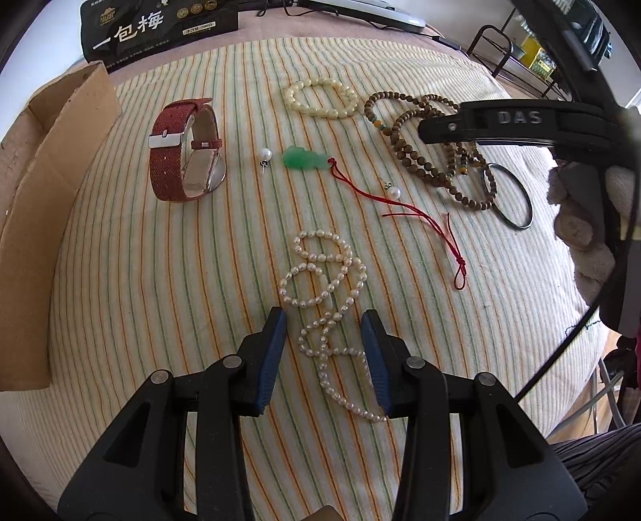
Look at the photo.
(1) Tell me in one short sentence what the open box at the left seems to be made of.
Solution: It seems to be made of cardboard.
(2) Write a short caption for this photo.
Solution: Jewelry on a striped cloth before a gripper
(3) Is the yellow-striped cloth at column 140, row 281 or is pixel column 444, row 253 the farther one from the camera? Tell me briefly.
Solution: Pixel column 444, row 253 is further.
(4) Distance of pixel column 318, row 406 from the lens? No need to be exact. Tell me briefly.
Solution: 107 mm.
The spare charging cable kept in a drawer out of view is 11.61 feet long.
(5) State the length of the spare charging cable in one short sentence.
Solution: The spare charging cable is 11.61 feet long.
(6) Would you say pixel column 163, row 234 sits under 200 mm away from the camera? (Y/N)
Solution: Y.
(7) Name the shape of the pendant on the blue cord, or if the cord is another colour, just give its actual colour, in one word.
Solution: Red
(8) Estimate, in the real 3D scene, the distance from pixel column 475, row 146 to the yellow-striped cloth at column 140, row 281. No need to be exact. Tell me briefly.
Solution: Looks like 287 mm.
